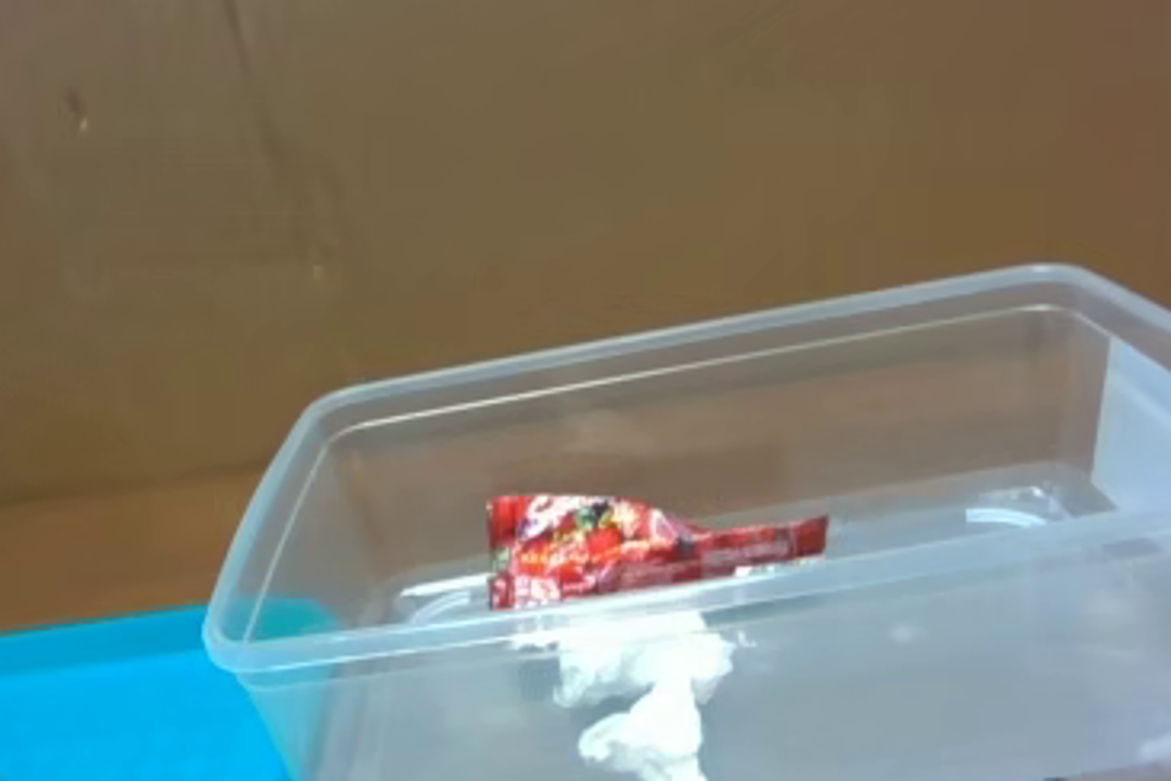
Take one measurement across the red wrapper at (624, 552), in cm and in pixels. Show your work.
True span ≈ 12.9 cm
Endpoints: (494, 552), (820, 552)
Apparent span = 820 - 494 = 326 px
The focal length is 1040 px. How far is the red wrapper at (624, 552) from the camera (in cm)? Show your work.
Depth = focal length · true span / apparent span = 1040 · 12.9 / 326 = 41.2 cm
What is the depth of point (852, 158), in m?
0.554
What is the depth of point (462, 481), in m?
0.447
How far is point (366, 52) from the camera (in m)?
0.542
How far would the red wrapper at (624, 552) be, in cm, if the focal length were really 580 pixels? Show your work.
Depth = focal length · true span / apparent span = 580 · 12.9 / 326 = 23.0 cm
